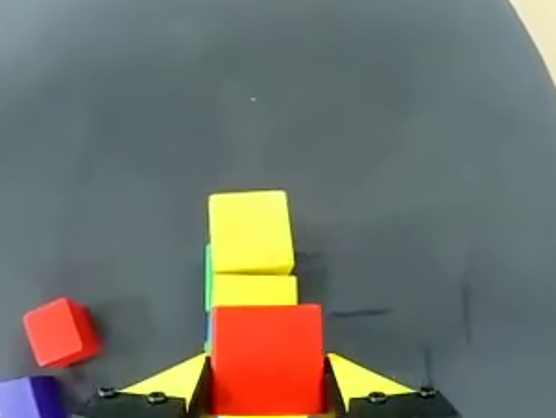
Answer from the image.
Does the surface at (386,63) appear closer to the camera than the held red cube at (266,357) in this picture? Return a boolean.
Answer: false
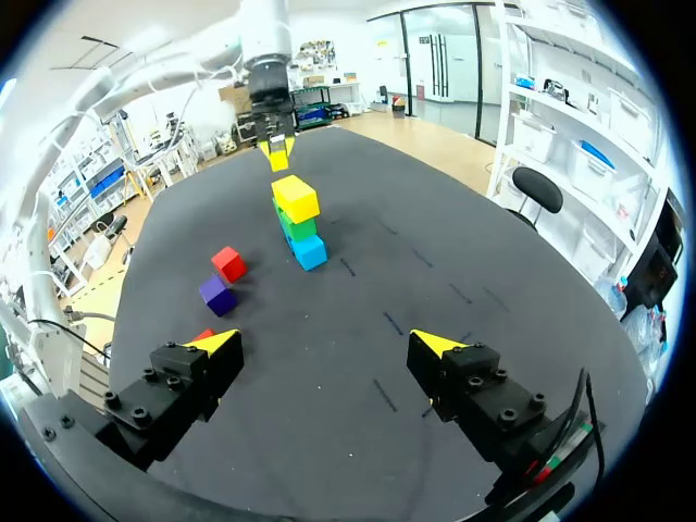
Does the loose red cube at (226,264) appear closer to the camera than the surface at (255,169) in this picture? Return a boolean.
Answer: true
